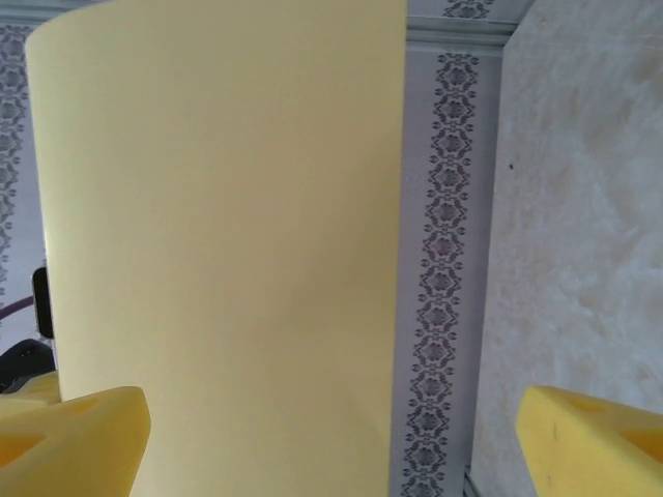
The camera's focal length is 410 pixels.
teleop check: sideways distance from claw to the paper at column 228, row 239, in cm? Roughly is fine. left: 4
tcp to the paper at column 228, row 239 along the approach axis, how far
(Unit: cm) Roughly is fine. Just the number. 7
